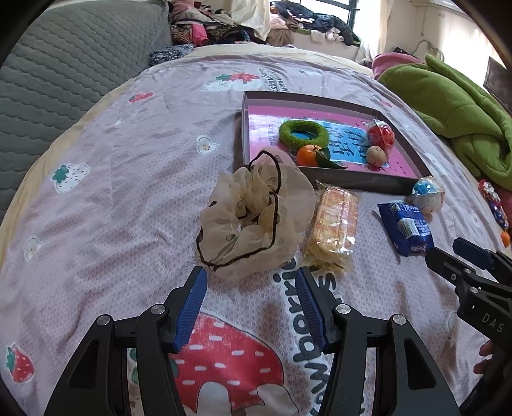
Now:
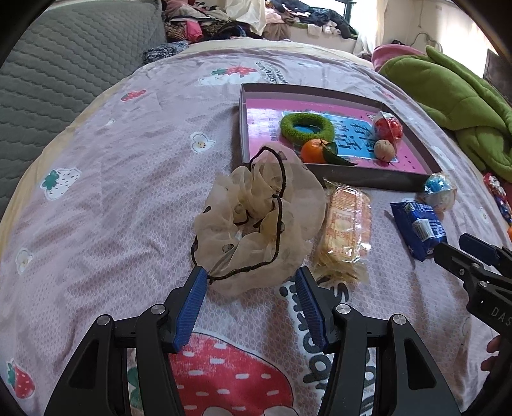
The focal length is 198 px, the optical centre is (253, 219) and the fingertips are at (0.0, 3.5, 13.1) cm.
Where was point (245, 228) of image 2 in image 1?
[244, 222]
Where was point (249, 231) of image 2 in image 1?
[248, 224]
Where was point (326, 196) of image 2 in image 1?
[317, 196]
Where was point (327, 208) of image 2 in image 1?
[317, 205]
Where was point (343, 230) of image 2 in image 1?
[330, 224]
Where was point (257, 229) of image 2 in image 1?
[255, 222]
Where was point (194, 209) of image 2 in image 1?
[199, 204]
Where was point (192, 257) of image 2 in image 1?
[197, 246]
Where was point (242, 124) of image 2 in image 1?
[244, 129]
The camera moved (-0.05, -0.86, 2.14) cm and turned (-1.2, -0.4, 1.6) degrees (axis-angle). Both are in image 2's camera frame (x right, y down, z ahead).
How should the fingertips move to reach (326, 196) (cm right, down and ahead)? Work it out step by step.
In image 1: (317, 196)
Lens distortion: small
Corrected for the turn = (317, 196) rotated by (1.2, 0.4, -1.6) degrees = (318, 190)
Disparity in x = 318 − 326 = -8 px, too small to triangulate
Depth ≈ 16.8 cm
Right of the camera ≈ 6.6 cm
Down from the camera ≈ -2.0 cm
From the fingertips = (right, down, depth) − fingertips = (6.6, -2.0, 16.8) − (0.0, 3.5, 13.1) = (6.6, -5.5, 3.7) cm
Would closing now pinch that exact spot? no
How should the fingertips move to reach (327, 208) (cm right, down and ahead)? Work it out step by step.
In image 1: (317, 205)
Lens distortion: small
Corrected for the turn = (317, 205) rotated by (1.2, 0.4, -1.6) degrees = (318, 199)
Disparity in x = 318 − 327 = -9 px, too small to triangulate
Depth ≈ 15.7 cm
Right of the camera ≈ 6.2 cm
Down from the camera ≈ -0.9 cm
From the fingertips = (right, down, depth) − fingertips = (6.2, -0.9, 15.7) − (0.0, 3.5, 13.1) = (6.2, -4.4, 2.6) cm
Would closing now pinch that exact spot? no
